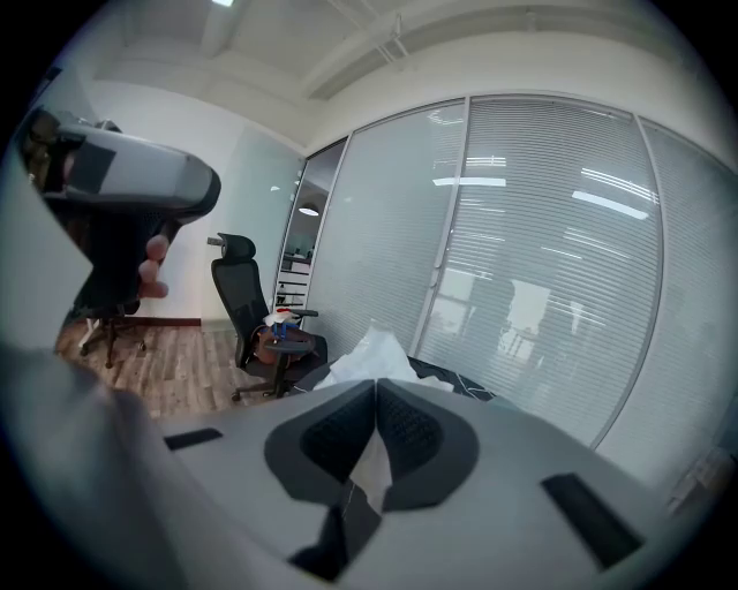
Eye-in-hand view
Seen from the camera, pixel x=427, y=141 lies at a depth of 858 mm.
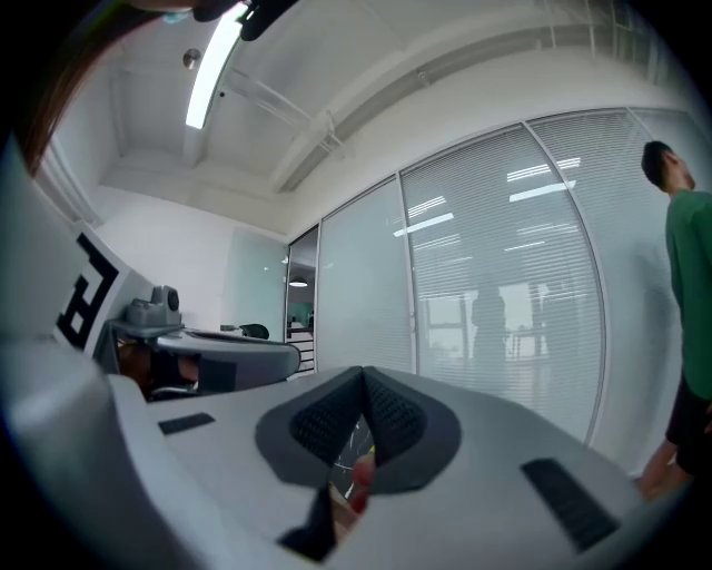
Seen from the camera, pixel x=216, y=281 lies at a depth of 1692 mm.
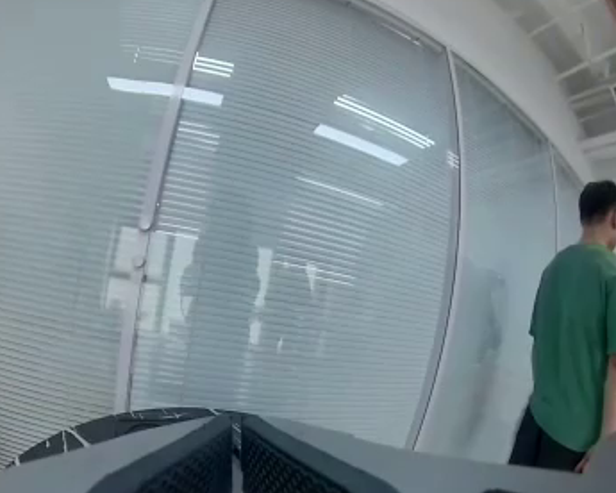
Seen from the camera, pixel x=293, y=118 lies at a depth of 813 mm.
